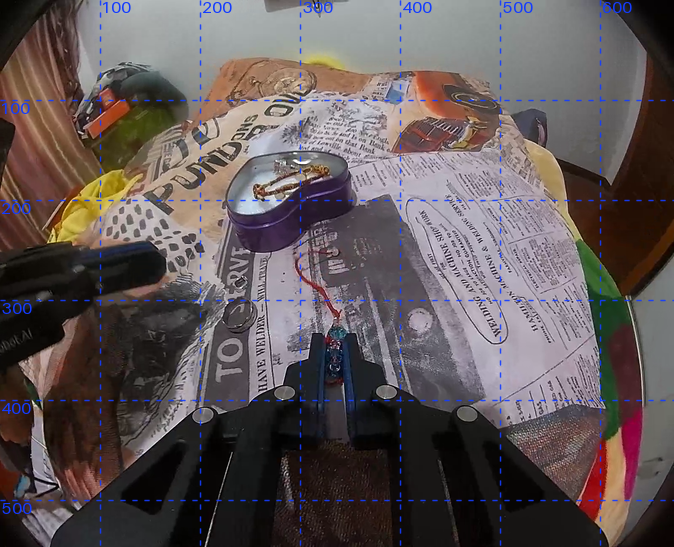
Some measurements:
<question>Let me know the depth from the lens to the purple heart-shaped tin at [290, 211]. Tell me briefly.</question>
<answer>About 6.8 inches.</answer>
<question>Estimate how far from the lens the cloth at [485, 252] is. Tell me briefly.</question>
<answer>Close to 6.1 inches.</answer>
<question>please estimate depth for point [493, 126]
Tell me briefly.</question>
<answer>Estimated at 12.6 inches.</answer>
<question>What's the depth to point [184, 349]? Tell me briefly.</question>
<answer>About 5.2 inches.</answer>
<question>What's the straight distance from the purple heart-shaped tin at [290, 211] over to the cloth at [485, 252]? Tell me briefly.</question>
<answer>Best guess: 5.4 inches.</answer>
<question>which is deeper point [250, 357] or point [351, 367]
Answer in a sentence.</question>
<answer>It would be point [250, 357].</answer>
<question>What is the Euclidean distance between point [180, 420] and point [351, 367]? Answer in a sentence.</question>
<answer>It's about 3.6 inches.</answer>
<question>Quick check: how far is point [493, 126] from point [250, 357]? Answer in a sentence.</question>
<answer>That's roughly 18.9 inches.</answer>
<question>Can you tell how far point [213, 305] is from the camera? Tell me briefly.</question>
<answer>6.2 inches or so.</answer>
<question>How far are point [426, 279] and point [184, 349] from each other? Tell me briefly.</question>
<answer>Approximately 5.8 inches.</answer>
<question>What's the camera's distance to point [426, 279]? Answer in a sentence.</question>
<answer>The camera is 5.7 inches from point [426, 279].</answer>
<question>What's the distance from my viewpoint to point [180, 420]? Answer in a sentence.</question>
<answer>The depth is 3.9 inches.</answer>
